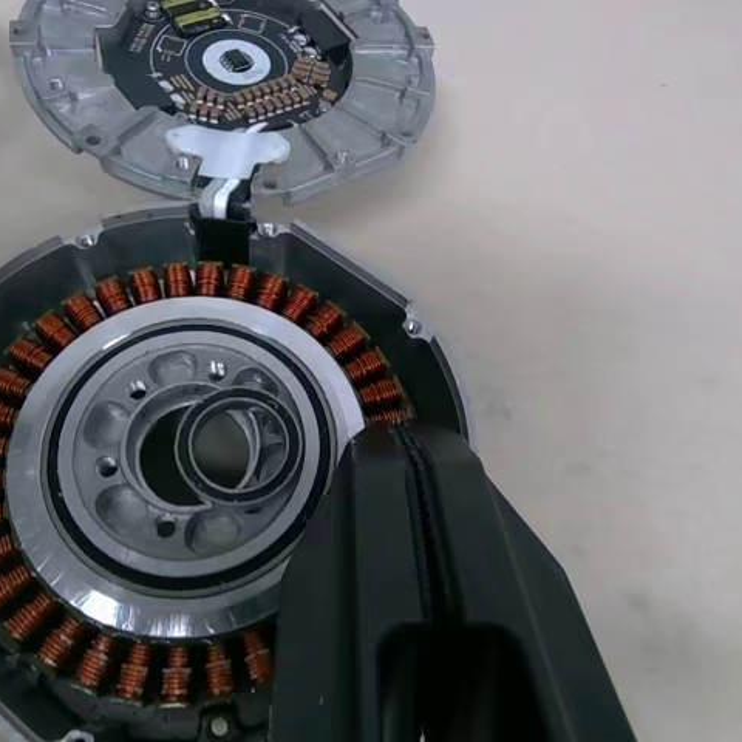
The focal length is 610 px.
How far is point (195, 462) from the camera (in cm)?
10.3
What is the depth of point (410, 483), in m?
0.072
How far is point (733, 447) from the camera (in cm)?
13.5
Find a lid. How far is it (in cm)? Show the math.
Position in the image: (297, 96)
Edges: (33, 105), (432, 105)
Apparent size = 432 - 33 = 399 px
True size ≈ 8.7 cm
Depth = focal length · true size / apparent size = 610 · 8.7 / 399 = 13.3 cm
